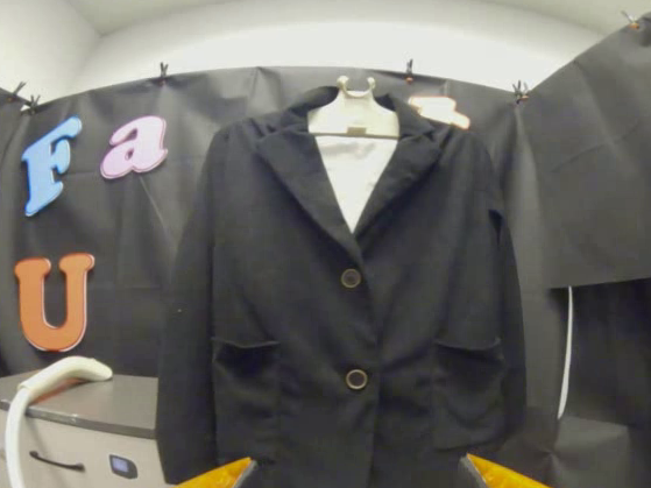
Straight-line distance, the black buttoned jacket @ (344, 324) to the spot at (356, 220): 6.0 in.
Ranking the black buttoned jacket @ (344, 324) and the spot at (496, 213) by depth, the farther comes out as the spot at (496, 213).
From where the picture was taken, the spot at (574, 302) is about 35.1 in away.
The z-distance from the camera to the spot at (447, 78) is 45.2 in.
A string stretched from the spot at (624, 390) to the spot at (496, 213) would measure 26.9 in.
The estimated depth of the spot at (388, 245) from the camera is 17.6 in.
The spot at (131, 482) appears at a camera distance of 12.8 in.
